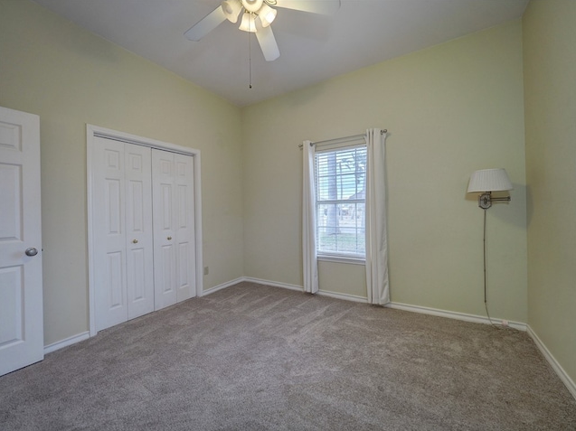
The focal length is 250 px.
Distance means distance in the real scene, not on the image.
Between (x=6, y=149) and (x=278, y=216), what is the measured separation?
2.90 m

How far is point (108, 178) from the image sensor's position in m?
2.59

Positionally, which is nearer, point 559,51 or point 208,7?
point 559,51

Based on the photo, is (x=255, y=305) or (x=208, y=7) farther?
(x=255, y=305)

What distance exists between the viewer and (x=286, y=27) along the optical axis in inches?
95.4

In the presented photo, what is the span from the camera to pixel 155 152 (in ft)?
9.95

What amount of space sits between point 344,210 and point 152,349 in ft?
8.61

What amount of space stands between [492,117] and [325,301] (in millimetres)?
2755

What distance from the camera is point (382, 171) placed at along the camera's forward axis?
299 centimetres

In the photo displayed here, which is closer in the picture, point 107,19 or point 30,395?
point 30,395

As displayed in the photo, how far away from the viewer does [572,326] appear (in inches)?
63.6

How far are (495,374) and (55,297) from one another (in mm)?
3610

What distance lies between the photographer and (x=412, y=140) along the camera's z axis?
9.44 feet

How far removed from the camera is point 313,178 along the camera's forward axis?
3483mm

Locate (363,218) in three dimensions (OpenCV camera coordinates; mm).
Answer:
(981, 36, 3230)

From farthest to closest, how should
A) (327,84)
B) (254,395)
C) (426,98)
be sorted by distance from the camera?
(327,84), (426,98), (254,395)

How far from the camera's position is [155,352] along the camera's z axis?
2129mm

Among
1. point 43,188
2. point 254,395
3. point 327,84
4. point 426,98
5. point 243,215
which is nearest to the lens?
point 254,395

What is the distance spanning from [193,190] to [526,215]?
151 inches

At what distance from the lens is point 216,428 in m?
1.37

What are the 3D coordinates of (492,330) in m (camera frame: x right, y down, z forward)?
(1.99, 1.12, 2.41)

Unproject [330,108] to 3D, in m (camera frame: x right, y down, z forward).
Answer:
(0.58, -1.46, 3.39)

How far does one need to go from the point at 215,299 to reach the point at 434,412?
106 inches
